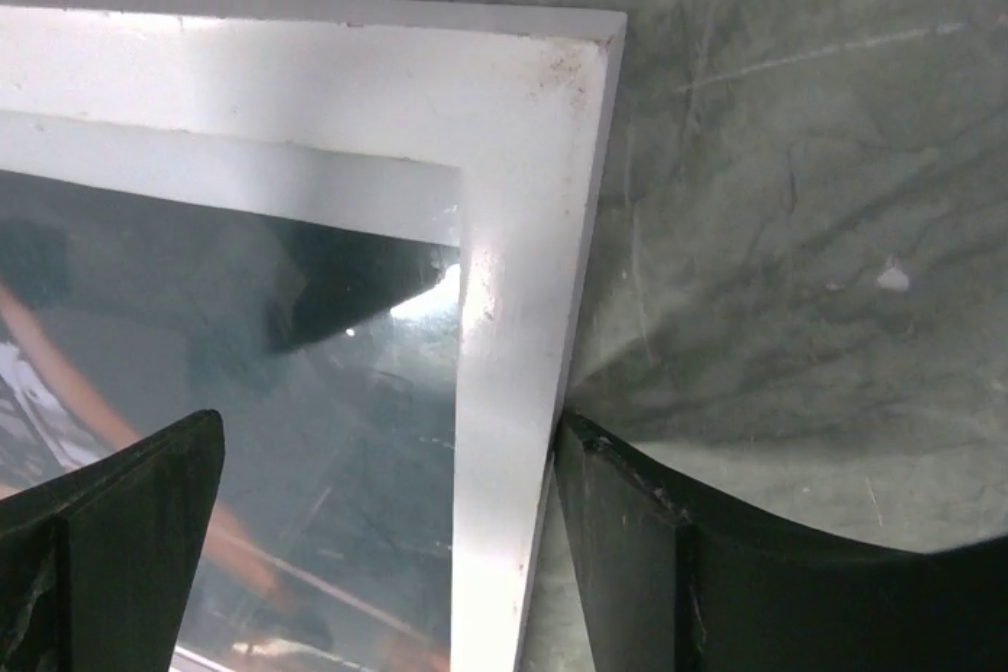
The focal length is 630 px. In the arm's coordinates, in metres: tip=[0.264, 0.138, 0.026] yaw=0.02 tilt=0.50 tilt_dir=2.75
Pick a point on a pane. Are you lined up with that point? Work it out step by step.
Pane: at (28, 312)
Spot straight below the gripper: (406, 400)
Gap right in the image ≈ -0.128 m
Gap up in the image ≈ -0.006 m (as if seen from straight overhead; perspective puts the point's pixel above the landing spot)
Image right, in the arm's axes = (cos(yaw), sin(yaw)) = (cos(0.02), sin(0.02)) = (1.000, 0.020)
Image up, in the arm's axes = (-sin(yaw), cos(yaw)) = (-0.020, 1.000)
Move = gap right × image right + gap up × image up = -0.128 × (1.000, 0.020) + (-0.006) × (-0.020, 1.000) = (-0.128, -0.009) m
Target = tip + move = (0.264, 0.138) + (-0.128, -0.009) = (0.136, 0.129) m
Distance to move = √((-0.128)² + (-0.009)²) = 0.128 m
Lined up (within 0.02 m)? 0.128 ≥ 0.02, so no
